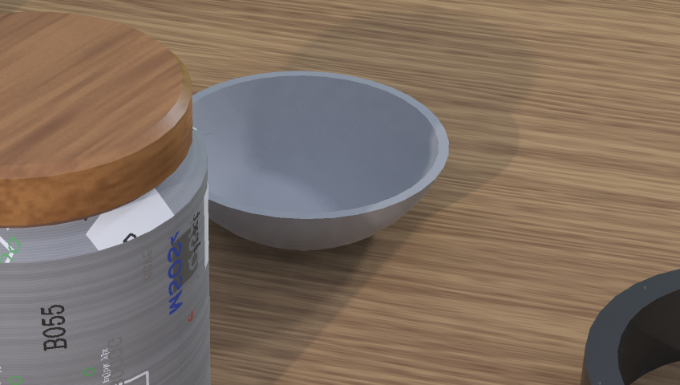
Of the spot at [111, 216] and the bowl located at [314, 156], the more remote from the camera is the bowl located at [314, 156].
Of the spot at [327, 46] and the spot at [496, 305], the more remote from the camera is the spot at [327, 46].
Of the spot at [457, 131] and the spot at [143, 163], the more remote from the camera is the spot at [457, 131].
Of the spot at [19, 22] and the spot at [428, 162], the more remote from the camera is the spot at [428, 162].
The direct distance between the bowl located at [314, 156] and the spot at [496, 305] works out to eight centimetres.
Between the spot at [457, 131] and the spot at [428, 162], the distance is six centimetres.
